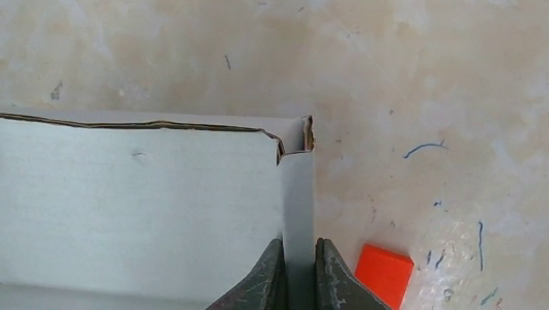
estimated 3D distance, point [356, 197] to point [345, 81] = 5.7 cm.
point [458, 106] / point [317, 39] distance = 7.5 cm.
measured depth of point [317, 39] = 21.9 cm.
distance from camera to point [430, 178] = 21.0 cm.
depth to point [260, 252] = 15.1 cm.
